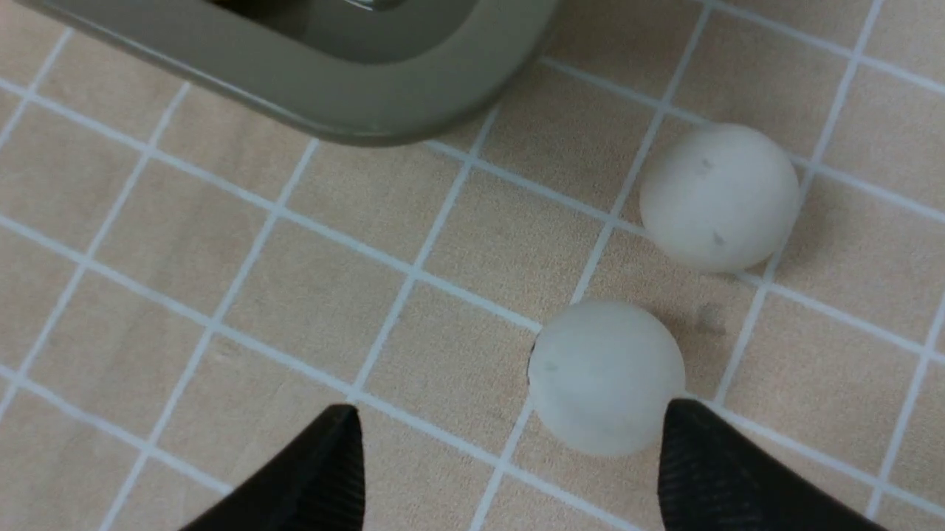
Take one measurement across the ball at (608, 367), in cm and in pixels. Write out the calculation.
Physical size: about 3.8 cm
Opposite edges: (566, 445), (640, 308)
Apparent size = sqrt((640 - 566)^2 + (445 - 308)^2) = 156 px
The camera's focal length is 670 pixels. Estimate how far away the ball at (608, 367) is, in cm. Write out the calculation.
Depth = focal length * physical size / apparent size = 670 * 3.8 / 156 = 16.3 cm
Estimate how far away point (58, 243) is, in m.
0.20
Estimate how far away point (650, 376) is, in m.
0.15
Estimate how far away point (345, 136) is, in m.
0.12
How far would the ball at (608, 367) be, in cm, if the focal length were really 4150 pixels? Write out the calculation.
Depth = focal length * physical size / apparent size = 4150 * 3.8 / 156 = 101.1 cm
